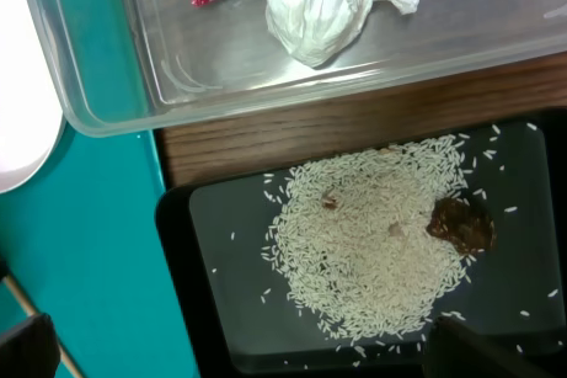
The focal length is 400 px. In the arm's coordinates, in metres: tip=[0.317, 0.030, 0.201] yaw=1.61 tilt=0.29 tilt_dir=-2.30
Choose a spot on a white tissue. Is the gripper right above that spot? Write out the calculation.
White tissue: at (320, 0)
Going straight down, the gripper lands at: (299, 175)
Offset right in the image ≈ 0.011 m
Offset up in the image ≈ 0.107 m
Image right, in the arm's axes = (cos(yaw), sin(yaw)) = (cos(1.61), sin(1.61)) = (-0.039, 0.999)
Image up, in the arm's axes = (-sin(yaw), cos(yaw)) = (-0.999, -0.039)
Move = offset right * image right + offset up * image up = 0.011 * (-0.039, 0.999) + 0.107 * (-0.999, -0.039) = (-0.107, 0.007) m
Goal = tip + move = (0.317, 0.030) + (-0.107, 0.007) = (0.210, 0.037) m
Distance to move = sqrt((-0.107)^2 + 0.007^2) = 0.107 m
Lined up (within 0.02 m)? 0.107 >= 0.02, so no
